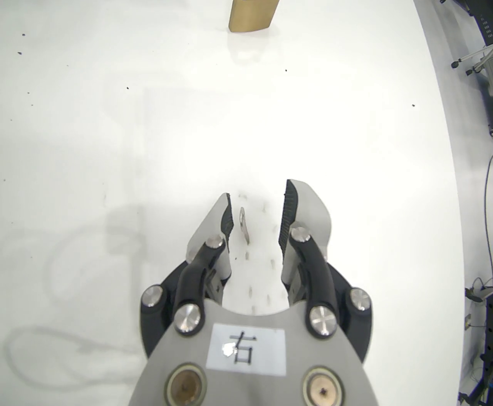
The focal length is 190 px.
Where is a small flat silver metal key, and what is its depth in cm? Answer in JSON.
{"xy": [244, 225], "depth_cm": 15.5}
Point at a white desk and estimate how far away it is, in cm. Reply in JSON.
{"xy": [347, 115], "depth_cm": 19.9}
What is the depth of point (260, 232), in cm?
15.9
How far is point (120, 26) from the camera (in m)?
0.147
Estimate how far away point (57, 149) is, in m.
0.127
